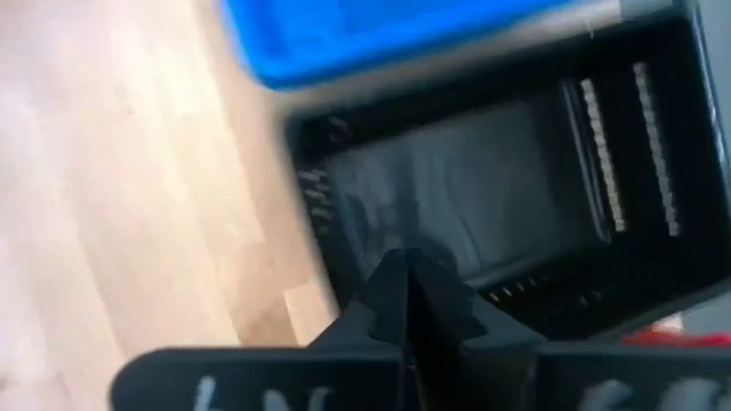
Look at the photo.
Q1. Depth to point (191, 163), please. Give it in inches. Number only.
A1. 11.9

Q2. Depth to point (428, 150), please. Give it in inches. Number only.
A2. 13.0

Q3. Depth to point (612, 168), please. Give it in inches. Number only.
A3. 13.6

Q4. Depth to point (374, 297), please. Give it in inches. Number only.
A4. 3.0

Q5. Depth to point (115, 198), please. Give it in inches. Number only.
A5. 11.6

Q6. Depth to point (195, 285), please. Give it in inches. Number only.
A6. 12.1

